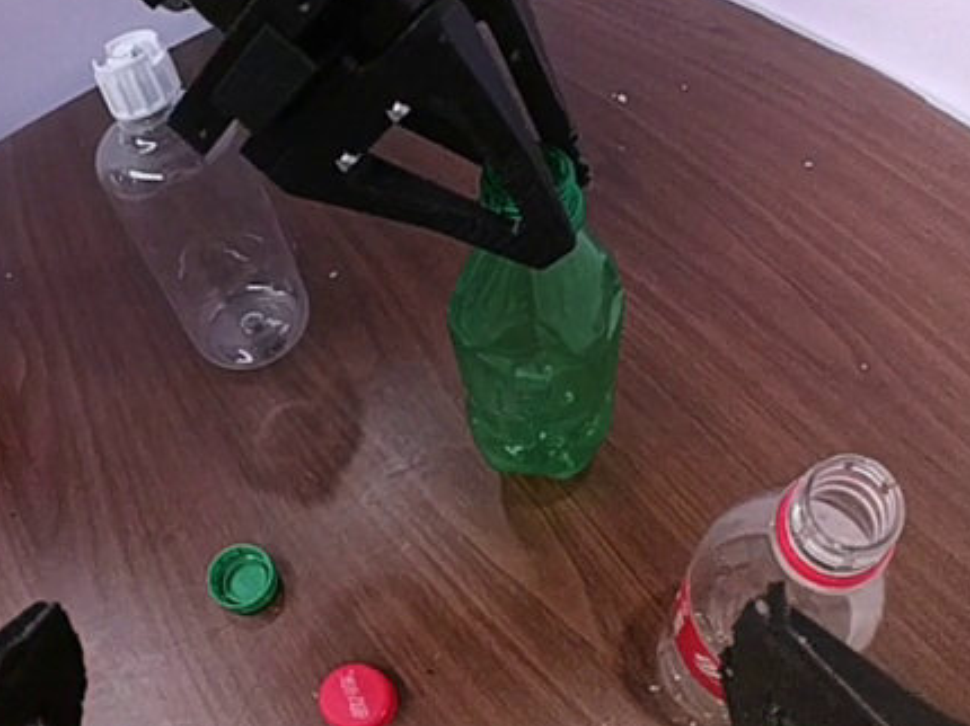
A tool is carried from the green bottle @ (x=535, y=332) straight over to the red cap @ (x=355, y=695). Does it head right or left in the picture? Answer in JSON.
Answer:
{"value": "left"}
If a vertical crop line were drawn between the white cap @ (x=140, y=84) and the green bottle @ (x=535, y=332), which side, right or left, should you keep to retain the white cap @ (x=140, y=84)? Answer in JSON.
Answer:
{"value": "left"}
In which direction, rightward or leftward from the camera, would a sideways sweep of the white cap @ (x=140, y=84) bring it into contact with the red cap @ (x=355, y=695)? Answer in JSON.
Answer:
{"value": "rightward"}
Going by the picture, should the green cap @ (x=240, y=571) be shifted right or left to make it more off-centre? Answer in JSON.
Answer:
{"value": "left"}
